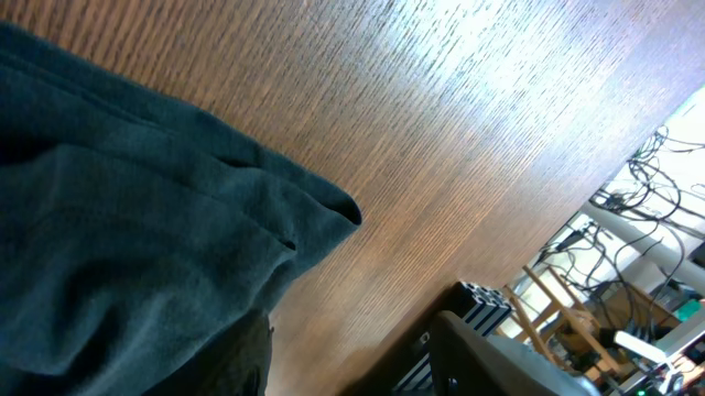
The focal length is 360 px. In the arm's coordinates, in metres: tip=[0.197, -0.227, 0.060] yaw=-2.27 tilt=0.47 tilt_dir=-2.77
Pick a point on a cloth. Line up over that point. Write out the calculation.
Cloth: at (167, 223)
Where the gripper would land: (280, 188)
Error right in the picture ~ -0.043 m
Error up in the picture ~ -0.003 m
Picture right, in the arm's axes = (cos(yaw), sin(yaw)) = (cos(-2.27), sin(-2.27)) = (-0.644, -0.765)
Picture up, in the arm's axes = (-sin(yaw), cos(yaw)) = (0.765, -0.644)
Move = error right * picture right + error up * picture up = -0.043 * (-0.644, -0.765) + (-0.003) * (0.765, -0.644) = (0.025, 0.035) m
Goal = tip + move = (0.197, -0.227) + (0.025, 0.035) = (0.222, -0.192) m
Length of the move = sqrt(0.025**2 + 0.035**2) = 0.043 m
Lined up before moving (within 0.02 m)? 0.043 >= 0.02, so no
